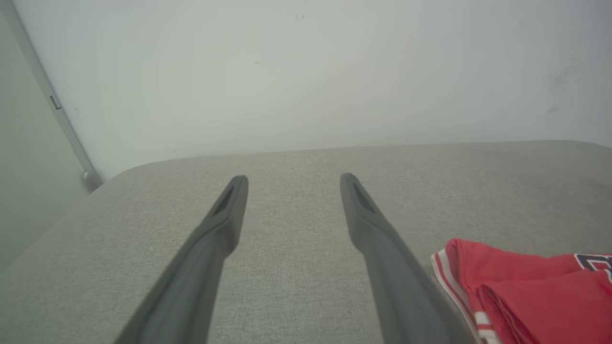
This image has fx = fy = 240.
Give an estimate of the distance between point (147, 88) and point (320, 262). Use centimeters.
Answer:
63.0 centimeters
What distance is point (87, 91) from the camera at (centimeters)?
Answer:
Approximately 59.3 centimeters.
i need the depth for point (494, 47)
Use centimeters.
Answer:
Roughly 57.3 centimeters from the viewpoint.
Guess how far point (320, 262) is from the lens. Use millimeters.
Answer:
241 millimeters, roughly.
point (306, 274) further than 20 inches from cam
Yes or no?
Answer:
No.
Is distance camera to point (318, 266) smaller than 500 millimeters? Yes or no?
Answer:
Yes.
